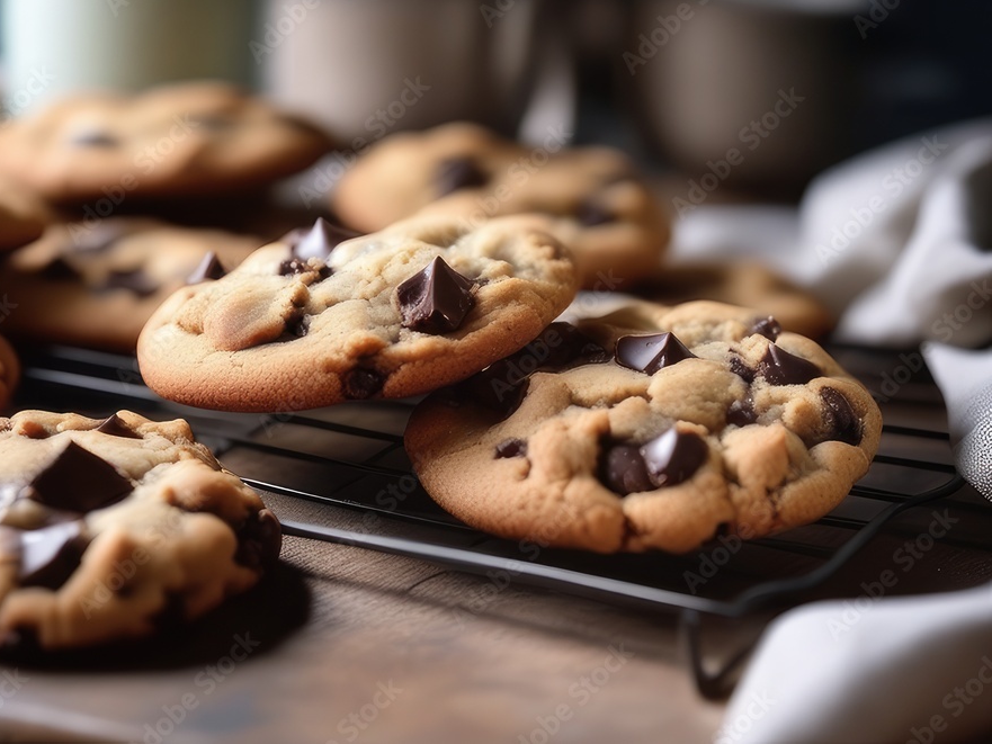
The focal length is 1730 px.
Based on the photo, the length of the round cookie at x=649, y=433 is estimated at 3 inches.
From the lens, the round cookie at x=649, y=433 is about 12 inches away.
